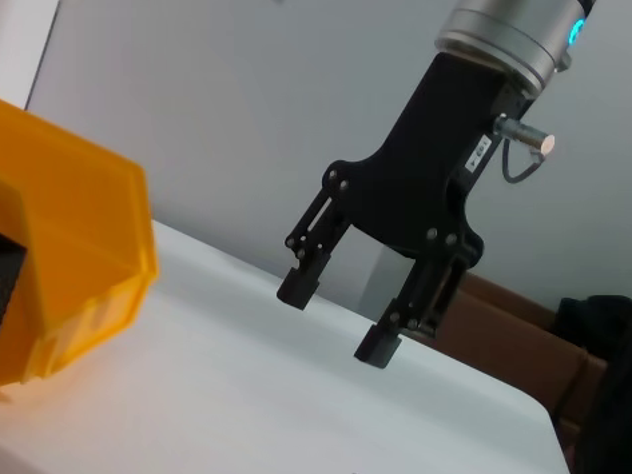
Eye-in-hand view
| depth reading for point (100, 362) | 51 centimetres |
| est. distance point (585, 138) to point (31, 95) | 225 centimetres |
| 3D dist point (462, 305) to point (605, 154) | 69 centimetres |
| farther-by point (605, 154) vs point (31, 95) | 190 centimetres |
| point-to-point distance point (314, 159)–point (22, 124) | 38 centimetres |
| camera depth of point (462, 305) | 269 centimetres |
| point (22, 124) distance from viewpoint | 50 centimetres |
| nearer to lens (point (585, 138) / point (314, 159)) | Point (314, 159) |
